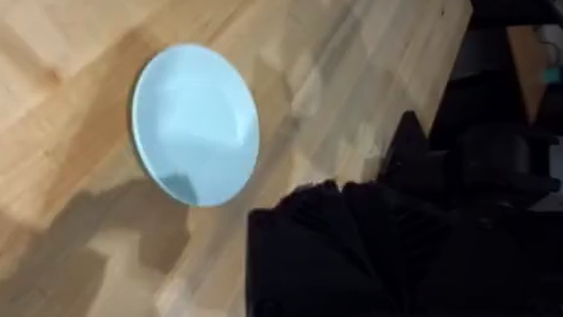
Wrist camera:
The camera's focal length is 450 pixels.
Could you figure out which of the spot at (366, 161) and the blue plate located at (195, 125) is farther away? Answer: The spot at (366, 161)
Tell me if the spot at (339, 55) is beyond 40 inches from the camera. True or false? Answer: False
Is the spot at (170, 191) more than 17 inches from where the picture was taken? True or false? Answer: False
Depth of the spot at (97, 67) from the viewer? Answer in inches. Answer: 10.2 inches
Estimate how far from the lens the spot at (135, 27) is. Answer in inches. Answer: 11.2 inches
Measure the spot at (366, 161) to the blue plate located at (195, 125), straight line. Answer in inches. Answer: 9.8 inches
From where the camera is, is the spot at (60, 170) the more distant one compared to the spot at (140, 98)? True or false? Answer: False
